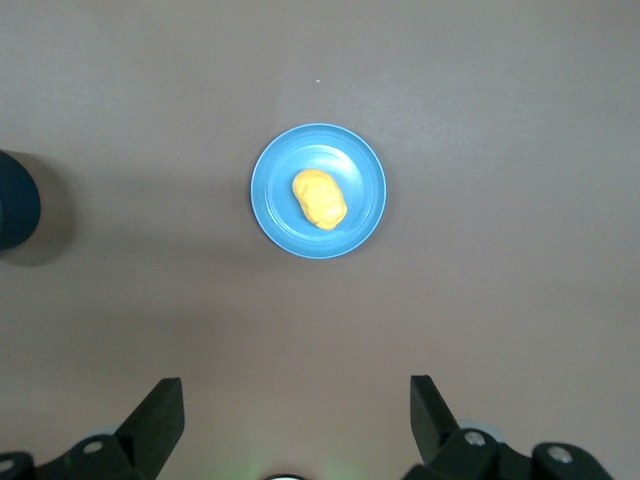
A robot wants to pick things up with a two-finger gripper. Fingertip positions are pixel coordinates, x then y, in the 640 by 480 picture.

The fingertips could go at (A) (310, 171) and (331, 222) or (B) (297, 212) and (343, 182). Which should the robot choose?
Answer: B

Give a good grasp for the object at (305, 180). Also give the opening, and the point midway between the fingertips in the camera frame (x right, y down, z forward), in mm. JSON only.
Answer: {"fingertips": [[296, 209], [345, 184]], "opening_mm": 80, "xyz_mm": [-2, -65, 563]}

